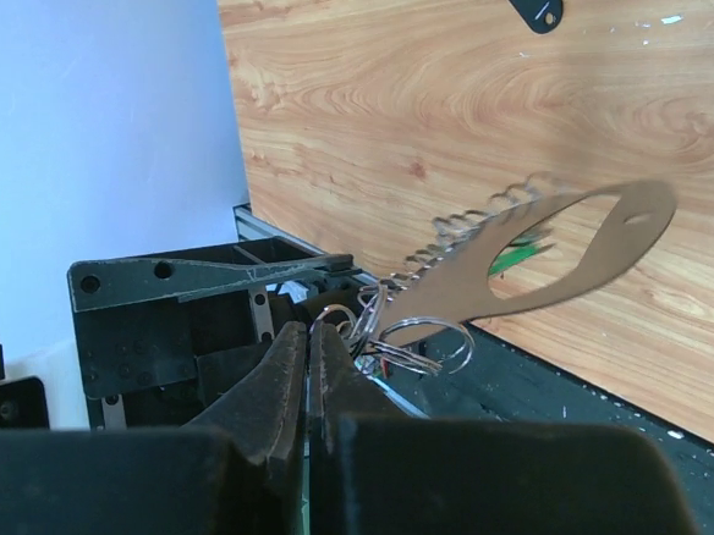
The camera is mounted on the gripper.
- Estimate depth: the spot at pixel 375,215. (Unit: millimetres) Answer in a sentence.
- The distance between the lens and the spot at pixel 375,215 is 485 mm.
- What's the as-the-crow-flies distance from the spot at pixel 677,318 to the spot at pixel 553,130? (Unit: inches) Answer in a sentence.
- The direct distance between the spot at pixel 677,318 and the spot at pixel 553,130 works out to 4.8 in.
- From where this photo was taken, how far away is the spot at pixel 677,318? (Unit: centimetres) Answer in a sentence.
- The distance between the lens and the spot at pixel 677,318 is 29.0 cm.
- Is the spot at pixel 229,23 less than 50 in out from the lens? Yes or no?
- yes
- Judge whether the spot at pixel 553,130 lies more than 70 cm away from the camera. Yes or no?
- no
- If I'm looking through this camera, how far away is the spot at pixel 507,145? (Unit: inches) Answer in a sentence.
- The spot at pixel 507,145 has a depth from the camera of 13.5 in.
